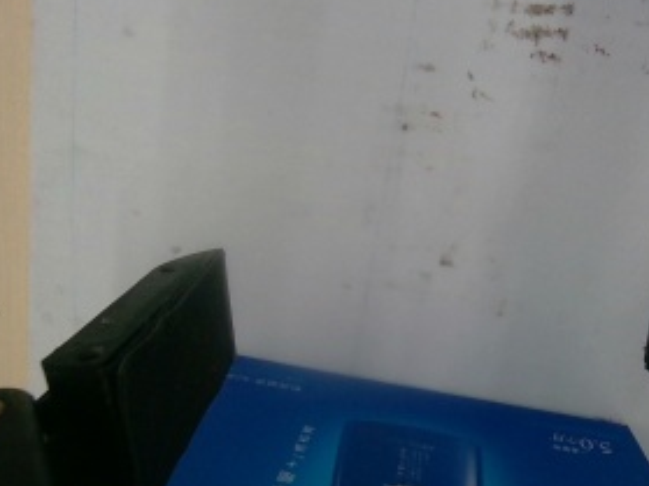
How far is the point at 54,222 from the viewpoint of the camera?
1.048 ft

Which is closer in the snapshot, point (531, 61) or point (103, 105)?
point (531, 61)

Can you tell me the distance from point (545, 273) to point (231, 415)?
177 millimetres

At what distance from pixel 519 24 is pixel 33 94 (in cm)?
26.6

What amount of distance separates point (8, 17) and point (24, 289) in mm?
166

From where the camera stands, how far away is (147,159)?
297 millimetres

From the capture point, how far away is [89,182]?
1.011ft

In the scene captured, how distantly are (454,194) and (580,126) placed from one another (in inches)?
2.83

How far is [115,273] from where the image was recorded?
0.319m

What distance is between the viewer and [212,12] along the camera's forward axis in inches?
10.65

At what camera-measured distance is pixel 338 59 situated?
26.1 centimetres

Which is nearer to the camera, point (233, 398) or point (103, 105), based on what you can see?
point (233, 398)

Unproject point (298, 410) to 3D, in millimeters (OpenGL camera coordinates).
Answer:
(-12, -84, -258)

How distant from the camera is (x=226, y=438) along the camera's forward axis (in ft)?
0.767

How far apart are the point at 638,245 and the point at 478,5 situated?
0.489ft

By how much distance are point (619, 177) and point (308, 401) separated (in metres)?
0.199

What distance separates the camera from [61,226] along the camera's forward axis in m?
0.319

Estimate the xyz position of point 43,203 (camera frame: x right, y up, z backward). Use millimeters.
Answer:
(-163, 23, -318)

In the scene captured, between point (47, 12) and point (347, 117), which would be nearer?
point (347, 117)

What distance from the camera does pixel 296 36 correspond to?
263 mm

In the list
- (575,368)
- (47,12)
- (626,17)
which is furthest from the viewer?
(47,12)

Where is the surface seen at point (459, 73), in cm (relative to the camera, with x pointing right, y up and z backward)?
(6.9, 8.6, -25.0)

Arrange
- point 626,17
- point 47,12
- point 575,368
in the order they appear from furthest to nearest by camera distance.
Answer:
point 47,12, point 575,368, point 626,17
